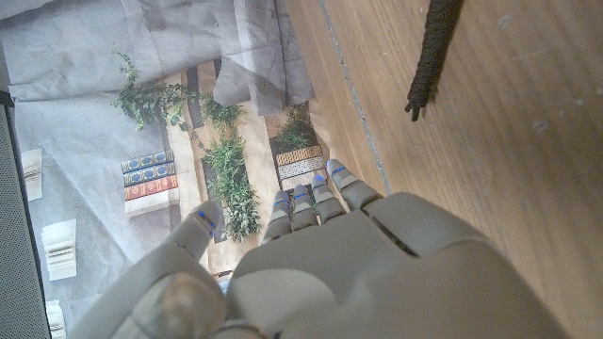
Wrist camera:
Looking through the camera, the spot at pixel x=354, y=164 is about 40 centimeters away.
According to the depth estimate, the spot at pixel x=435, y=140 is 16 centimeters from the camera.
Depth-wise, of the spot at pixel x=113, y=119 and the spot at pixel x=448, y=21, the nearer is the spot at pixel x=448, y=21.
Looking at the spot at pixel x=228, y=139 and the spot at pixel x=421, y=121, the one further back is the spot at pixel x=228, y=139.
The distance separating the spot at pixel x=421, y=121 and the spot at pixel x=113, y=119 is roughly 72 centimeters.
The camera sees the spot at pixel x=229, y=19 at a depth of 60 centimeters.
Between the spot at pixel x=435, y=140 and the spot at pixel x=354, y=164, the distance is 24 centimeters.
